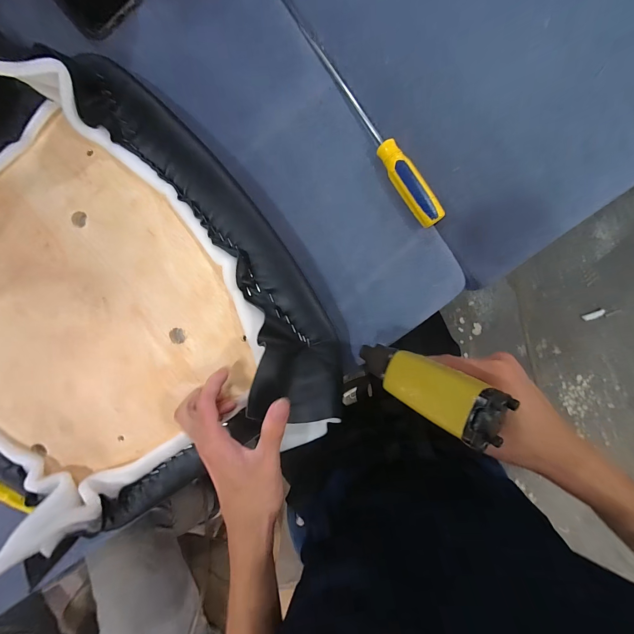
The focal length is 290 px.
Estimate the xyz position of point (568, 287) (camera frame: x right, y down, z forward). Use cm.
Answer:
(99.3, -11.6, 116.2)

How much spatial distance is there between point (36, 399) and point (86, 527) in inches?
6.22

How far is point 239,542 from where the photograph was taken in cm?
26.6

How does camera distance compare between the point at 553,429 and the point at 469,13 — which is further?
the point at 469,13

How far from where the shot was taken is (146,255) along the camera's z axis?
13.18 inches

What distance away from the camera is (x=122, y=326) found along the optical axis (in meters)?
0.34

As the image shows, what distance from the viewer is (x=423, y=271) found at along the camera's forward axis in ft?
1.24

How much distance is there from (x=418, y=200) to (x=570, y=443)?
0.919 feet

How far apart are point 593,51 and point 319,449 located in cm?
63.2

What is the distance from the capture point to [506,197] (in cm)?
36.7

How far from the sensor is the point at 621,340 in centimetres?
117.0

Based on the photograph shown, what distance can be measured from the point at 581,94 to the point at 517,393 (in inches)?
15.17

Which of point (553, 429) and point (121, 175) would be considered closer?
point (553, 429)

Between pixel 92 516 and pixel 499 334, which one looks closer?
pixel 92 516

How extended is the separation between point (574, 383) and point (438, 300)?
1.24 metres

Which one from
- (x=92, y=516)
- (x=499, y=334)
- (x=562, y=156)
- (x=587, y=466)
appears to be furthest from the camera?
(x=499, y=334)

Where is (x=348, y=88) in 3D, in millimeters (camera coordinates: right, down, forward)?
(38, -282, 364)

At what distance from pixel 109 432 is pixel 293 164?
395 mm

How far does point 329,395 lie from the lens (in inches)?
12.49

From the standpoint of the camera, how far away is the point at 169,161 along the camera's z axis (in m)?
0.33

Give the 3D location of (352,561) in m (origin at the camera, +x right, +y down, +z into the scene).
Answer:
(0.045, 0.314, 0.378)

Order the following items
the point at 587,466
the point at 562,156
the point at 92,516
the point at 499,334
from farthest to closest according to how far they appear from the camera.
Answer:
the point at 499,334, the point at 562,156, the point at 92,516, the point at 587,466

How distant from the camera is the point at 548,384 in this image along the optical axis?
3.943 feet
